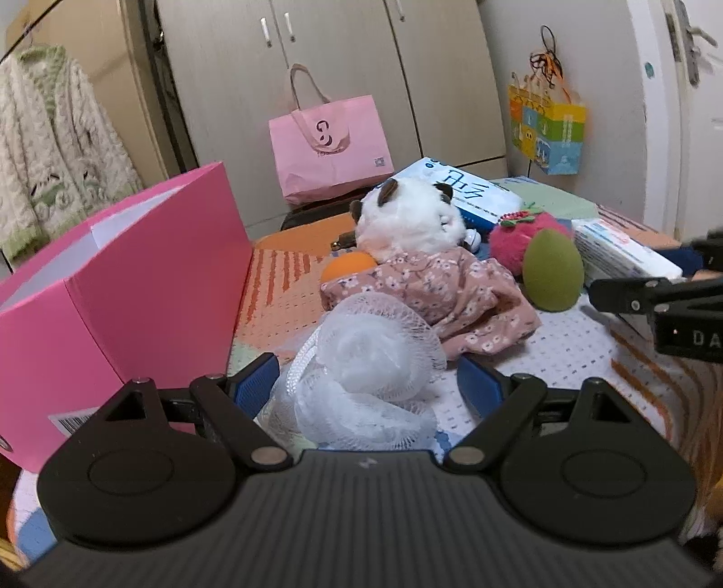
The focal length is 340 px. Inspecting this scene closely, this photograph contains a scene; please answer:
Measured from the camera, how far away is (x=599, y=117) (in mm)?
607

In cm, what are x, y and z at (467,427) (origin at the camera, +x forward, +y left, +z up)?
(13.0, -4.4, -6.4)

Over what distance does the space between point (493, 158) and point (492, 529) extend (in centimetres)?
127.8

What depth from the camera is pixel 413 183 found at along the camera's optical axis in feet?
0.72

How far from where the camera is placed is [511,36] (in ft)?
2.69

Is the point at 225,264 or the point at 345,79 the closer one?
the point at 225,264

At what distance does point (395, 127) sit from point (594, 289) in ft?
3.24

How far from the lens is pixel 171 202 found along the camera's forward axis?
0.17 meters

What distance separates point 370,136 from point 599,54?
666 mm

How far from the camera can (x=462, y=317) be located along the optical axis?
0.464 feet

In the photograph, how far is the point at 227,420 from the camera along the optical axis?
0.235 ft

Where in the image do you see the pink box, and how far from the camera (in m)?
[136,290], 0.119 m

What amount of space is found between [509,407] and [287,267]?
10.53 inches

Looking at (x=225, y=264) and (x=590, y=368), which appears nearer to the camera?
(x=590, y=368)

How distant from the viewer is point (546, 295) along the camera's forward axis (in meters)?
0.18

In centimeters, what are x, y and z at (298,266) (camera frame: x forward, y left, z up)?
(31.0, 6.3, 1.2)

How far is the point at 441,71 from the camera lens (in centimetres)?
95.2

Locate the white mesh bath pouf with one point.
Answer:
[362,376]

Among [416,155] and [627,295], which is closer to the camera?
[627,295]
